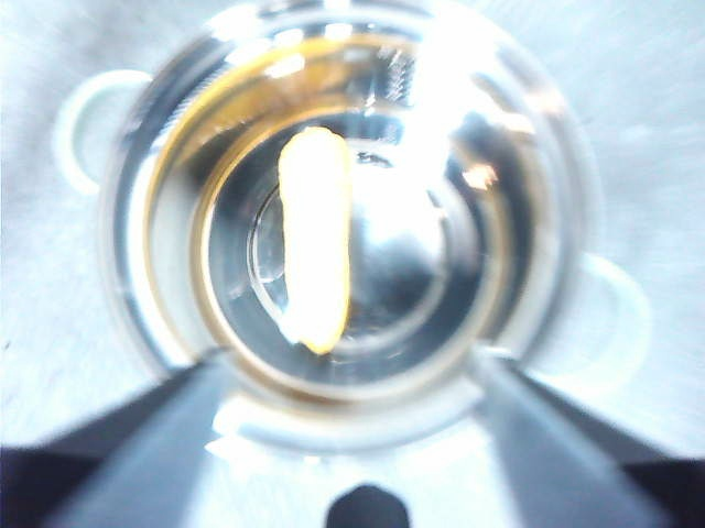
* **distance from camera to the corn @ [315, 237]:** 29.9cm
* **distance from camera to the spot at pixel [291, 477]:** 6.6cm
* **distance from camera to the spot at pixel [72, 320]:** 37.3cm
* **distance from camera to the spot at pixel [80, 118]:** 39.1cm
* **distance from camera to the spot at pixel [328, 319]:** 30.3cm
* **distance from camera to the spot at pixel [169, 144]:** 28.1cm
